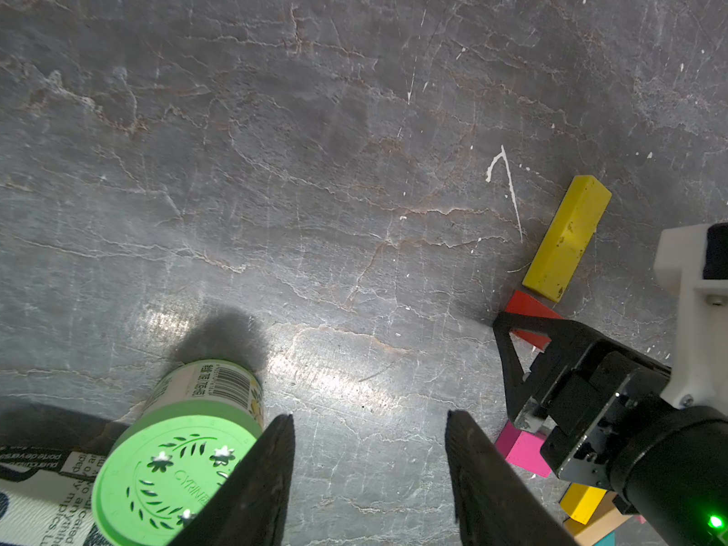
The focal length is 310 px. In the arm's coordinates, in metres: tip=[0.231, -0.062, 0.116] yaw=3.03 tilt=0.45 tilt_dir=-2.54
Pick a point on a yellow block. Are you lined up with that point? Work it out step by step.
Yellow block: pixel (583, 207)
Spot straight below the gripper: (314, 319)
Error right in the image ≈ 0.197 m
Error up in the image ≈ 0.062 m
Image right, in the arm's axes = (cos(yaw), sin(yaw)) = (cos(3.03), sin(3.03)) = (-0.994, 0.111)
Image up, in the arm's axes = (-sin(yaw), cos(yaw)) = (-0.111, -0.994)
Move = error right × image right + error up × image up = 0.197 × (-0.994, 0.111) + 0.062 × (-0.111, -0.994) = (-0.203, -0.040) m
Target = tip + move = (0.231, -0.062) + (-0.203, -0.040) = (0.028, -0.102) m
Distance to move = √((-0.203)² + (-0.040)²) = 0.207 m
Lined up (within 0.02 m)? 0.207 ≥ 0.02, so no
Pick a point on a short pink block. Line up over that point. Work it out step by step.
Short pink block: pixel (519, 444)
Spot straight below the gripper: (314, 319)
Error right in the image ≈ 0.161 m
Error up in the image ≈ -0.118 m
Image right, in the arm's axes = (cos(yaw), sin(yaw)) = (cos(3.03), sin(3.03)) = (-0.994, 0.111)
Image up, in the arm's axes = (-sin(yaw), cos(yaw)) = (-0.111, -0.994)
Move = error right × image right + error up × image up = 0.161 × (-0.994, 0.111) + (-0.118) × (-0.111, -0.994) = (-0.147, 0.135) m
Target = tip + move = (0.231, -0.062) + (-0.147, 0.135) = (0.084, 0.073) m
Distance to move = √((-0.147)² + 0.135²) = 0.200 m
Lined up before the move (within 0.02 m)? 0.200 ≥ 0.02, so no
